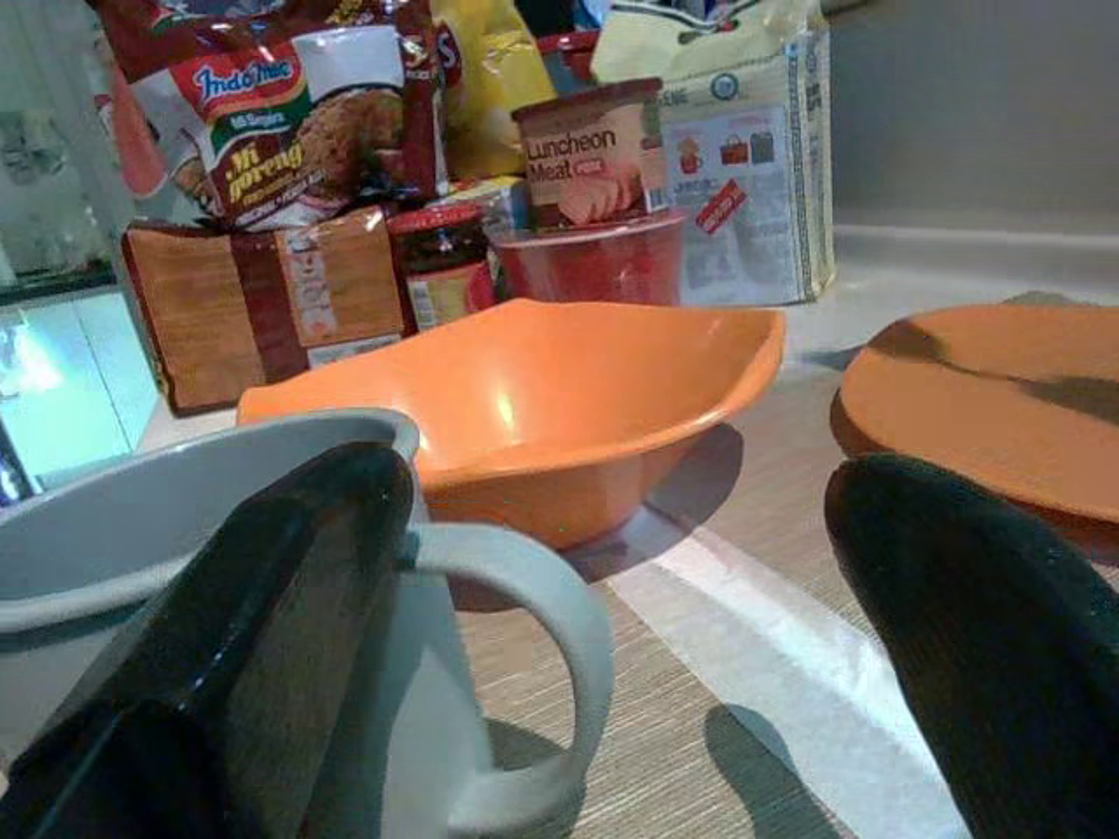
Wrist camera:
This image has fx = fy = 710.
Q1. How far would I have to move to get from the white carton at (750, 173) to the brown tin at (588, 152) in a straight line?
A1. About 12.9 centimetres.

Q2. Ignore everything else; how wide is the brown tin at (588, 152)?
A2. About 8.6 centimetres.

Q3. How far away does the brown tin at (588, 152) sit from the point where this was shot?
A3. About 41.8 centimetres.

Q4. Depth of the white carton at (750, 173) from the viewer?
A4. About 48.2 centimetres.

